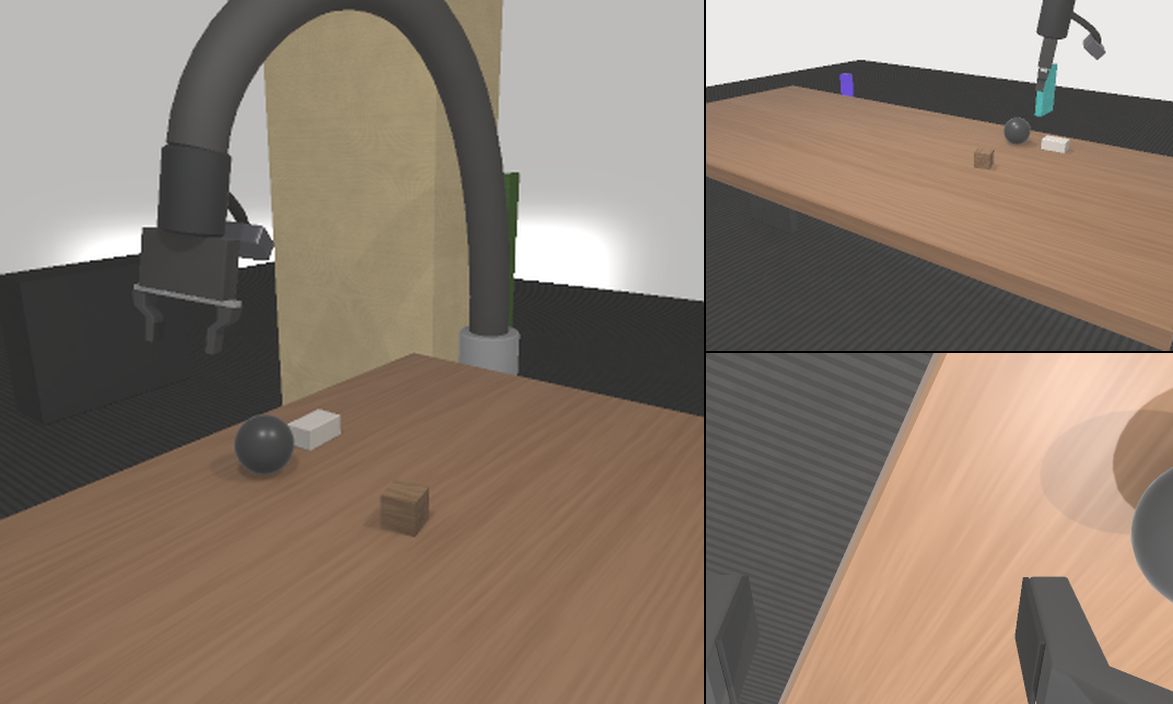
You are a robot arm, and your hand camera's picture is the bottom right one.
<question>In this image, is the surface at (932,701) over 60 cm away from the camera?</question>
<answer>No.</answer>
<question>Measured from the camera, is the surface at (733,404) farther than the surface at (814,543)?</question>
<answer>No.</answer>
<question>Find how much deeper the surface at (769,444) is than the surface at (898,624) in this image. Answer in cm. Roughly is fine. Number only.</question>
<answer>87</answer>
